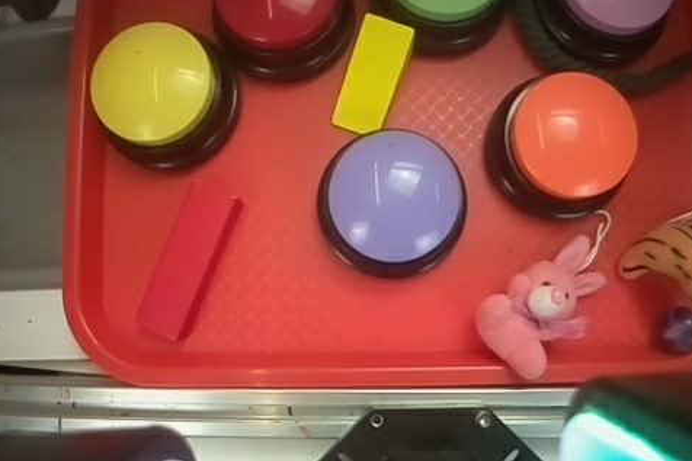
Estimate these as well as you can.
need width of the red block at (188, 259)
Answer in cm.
3.2 centimetres
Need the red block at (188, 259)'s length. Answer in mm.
95 millimetres
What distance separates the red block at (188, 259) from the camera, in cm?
28.2 centimetres
